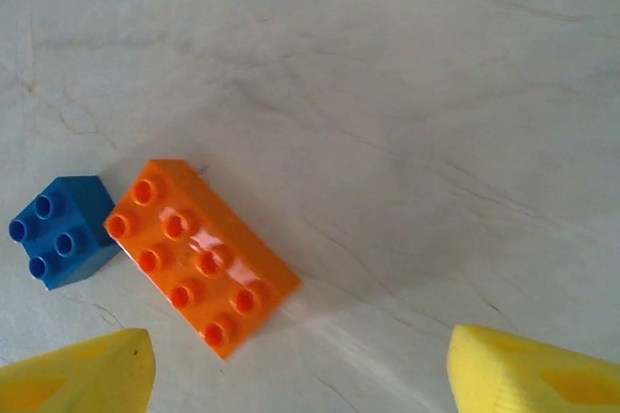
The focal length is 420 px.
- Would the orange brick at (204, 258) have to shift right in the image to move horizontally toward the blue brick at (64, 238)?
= no
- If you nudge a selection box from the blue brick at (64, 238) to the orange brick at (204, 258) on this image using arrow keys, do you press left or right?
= right
